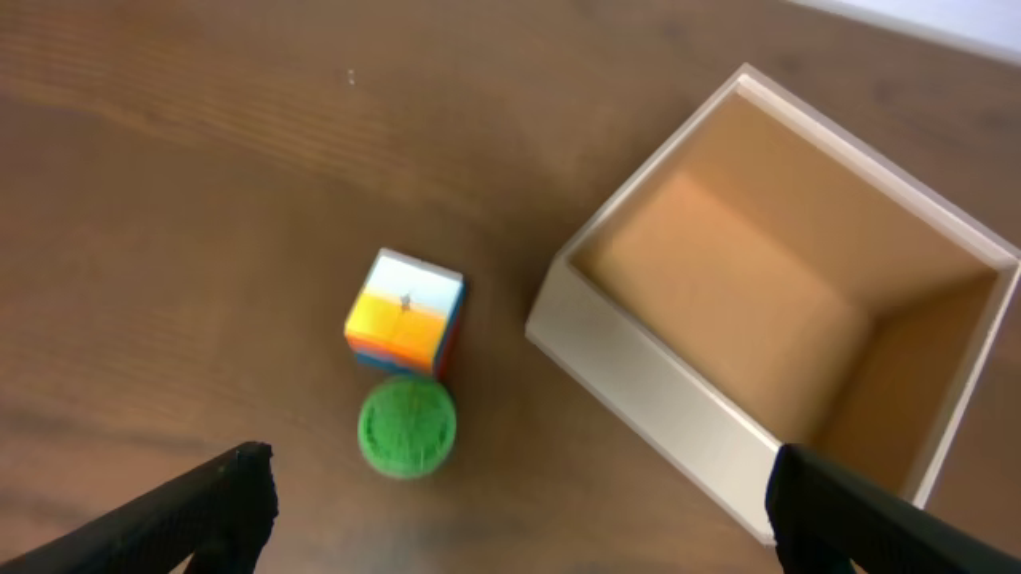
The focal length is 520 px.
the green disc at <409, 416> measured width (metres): 0.050
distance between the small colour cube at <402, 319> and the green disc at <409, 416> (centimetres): 5.2
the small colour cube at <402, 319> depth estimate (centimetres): 27.2
